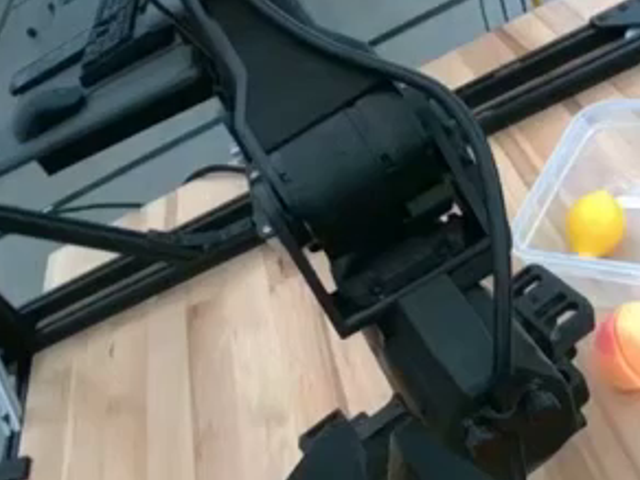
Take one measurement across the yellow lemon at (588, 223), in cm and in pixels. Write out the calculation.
Actual size ~ 4.0 cm
Endpoints: (568, 223), (625, 223)
Size in pixels = 625 - 568 = 57 px
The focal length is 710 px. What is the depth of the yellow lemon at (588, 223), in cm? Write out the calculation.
Distance from the camera = focal length * actual size / size in pixels = 710 * 4.0 / 57 = 49.8 cm
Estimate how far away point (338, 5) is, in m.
3.02
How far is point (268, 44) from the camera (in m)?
0.29
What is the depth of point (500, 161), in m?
0.67
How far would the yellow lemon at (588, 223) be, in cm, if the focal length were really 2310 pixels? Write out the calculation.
Distance from the camera = focal length * actual size / size in pixels = 2310 * 4.0 / 57 = 162.1 cm
